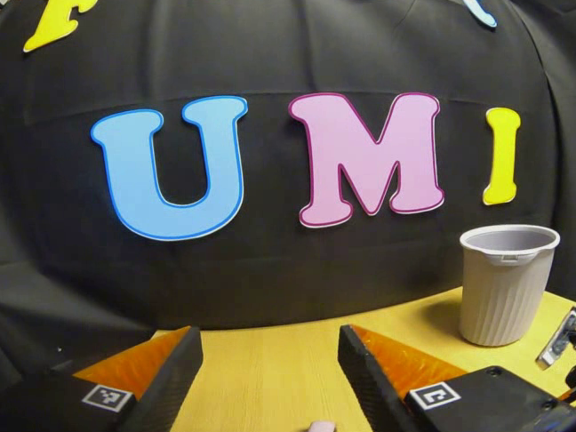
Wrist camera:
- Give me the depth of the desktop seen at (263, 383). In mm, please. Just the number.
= 456
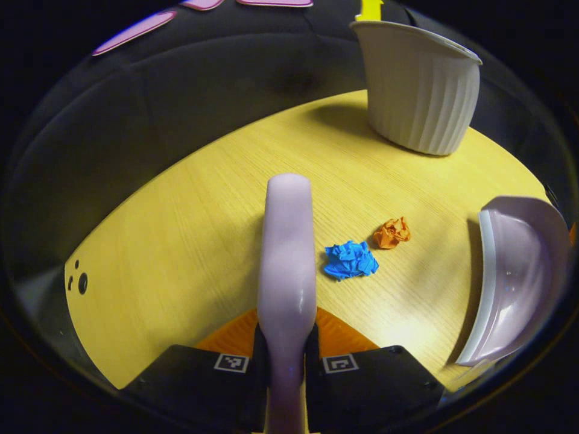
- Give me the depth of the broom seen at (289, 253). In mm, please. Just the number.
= 118
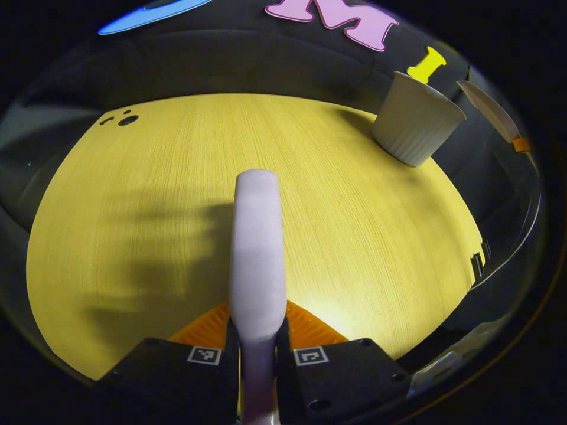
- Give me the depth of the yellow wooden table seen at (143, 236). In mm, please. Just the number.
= 173
